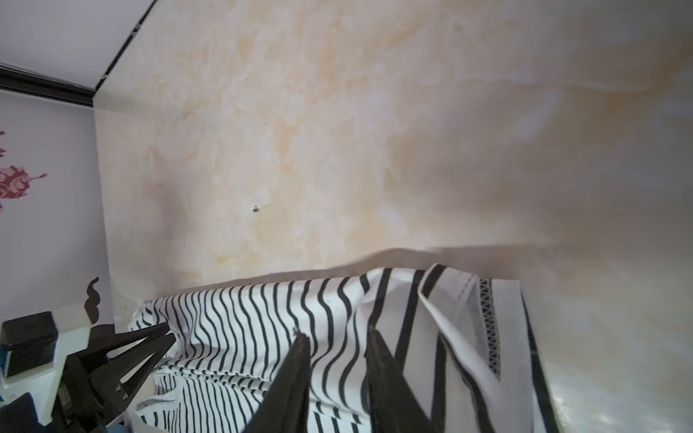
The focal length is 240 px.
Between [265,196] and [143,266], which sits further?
[143,266]

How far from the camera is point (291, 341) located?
21.5cm

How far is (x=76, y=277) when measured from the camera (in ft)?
1.79

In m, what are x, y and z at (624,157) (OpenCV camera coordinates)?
(0.120, -0.019, 0.101)

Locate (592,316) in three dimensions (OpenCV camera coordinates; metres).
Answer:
(0.115, 0.047, 0.109)

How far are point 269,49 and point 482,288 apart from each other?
23.8 cm

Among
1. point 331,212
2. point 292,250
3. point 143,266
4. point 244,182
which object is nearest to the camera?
point 331,212

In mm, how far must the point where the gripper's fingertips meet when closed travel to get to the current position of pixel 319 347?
110

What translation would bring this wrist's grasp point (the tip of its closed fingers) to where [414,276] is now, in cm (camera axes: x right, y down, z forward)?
(4.7, -1.1, 4.9)

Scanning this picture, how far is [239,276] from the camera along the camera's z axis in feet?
0.86

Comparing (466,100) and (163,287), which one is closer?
(466,100)

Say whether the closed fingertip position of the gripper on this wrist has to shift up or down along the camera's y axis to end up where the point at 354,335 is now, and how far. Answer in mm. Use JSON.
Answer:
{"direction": "down", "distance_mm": 34}

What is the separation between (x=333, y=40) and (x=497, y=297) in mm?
187

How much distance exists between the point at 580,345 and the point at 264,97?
0.26 m

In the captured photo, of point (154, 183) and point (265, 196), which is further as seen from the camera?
point (154, 183)

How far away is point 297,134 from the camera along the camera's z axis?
20.4 centimetres

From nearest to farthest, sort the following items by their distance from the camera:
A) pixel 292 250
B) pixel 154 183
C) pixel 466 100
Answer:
pixel 466 100
pixel 292 250
pixel 154 183

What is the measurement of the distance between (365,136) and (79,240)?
0.73m

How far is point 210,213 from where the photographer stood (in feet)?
0.95

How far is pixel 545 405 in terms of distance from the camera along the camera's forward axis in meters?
0.12

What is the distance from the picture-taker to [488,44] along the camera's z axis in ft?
0.41

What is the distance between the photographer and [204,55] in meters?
0.28

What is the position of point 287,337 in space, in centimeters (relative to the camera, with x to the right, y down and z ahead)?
(-4.4, 10.9, 21.6)

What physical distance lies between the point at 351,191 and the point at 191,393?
0.35m

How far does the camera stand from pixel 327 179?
0.19 meters

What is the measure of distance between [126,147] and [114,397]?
371 millimetres

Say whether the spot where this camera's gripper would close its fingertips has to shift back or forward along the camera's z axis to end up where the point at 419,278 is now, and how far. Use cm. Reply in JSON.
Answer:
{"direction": "forward", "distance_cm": 4.6}
